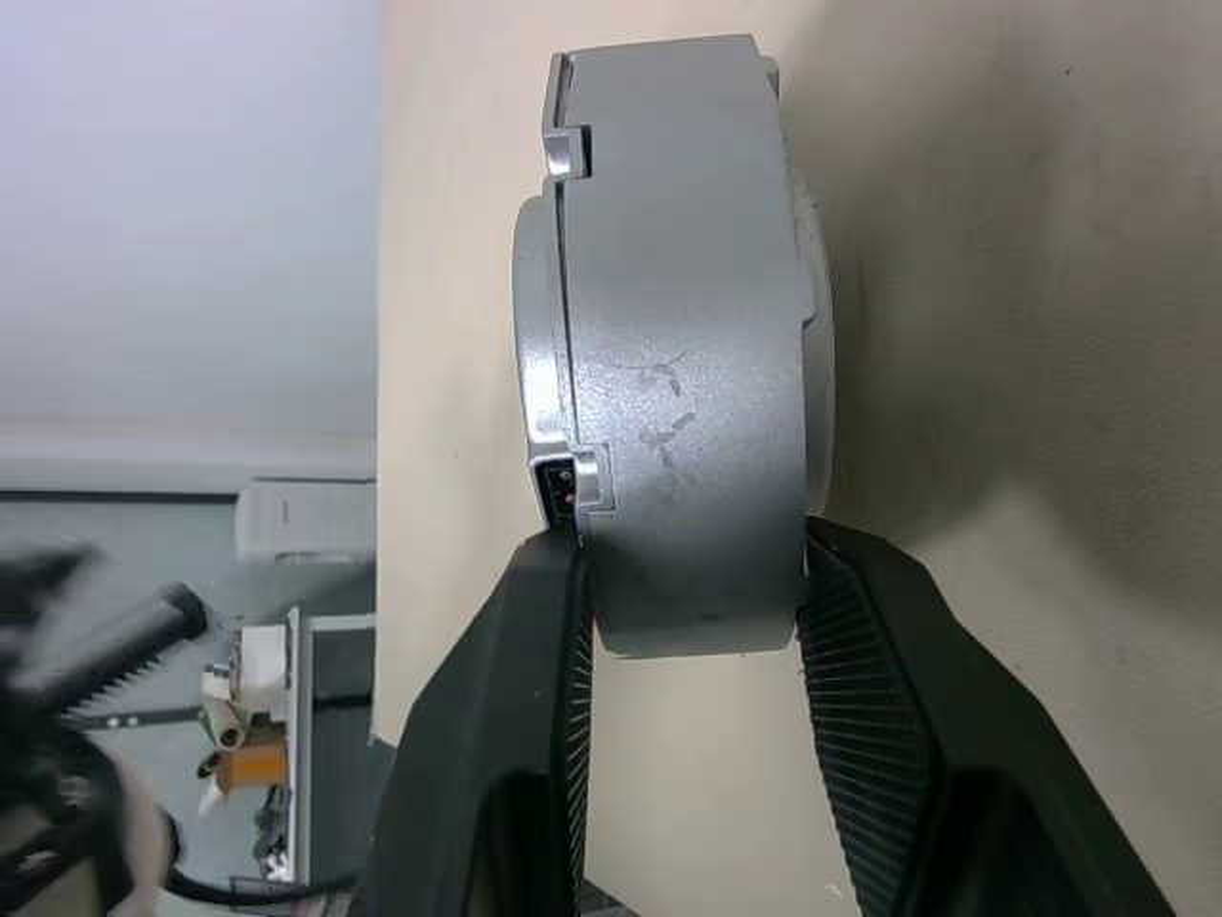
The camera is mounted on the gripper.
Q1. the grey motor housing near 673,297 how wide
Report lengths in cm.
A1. That'd be about 3.6cm.

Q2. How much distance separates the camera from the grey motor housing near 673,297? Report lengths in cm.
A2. About 8.1cm.

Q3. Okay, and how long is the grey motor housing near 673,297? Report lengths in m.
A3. 0.077m.

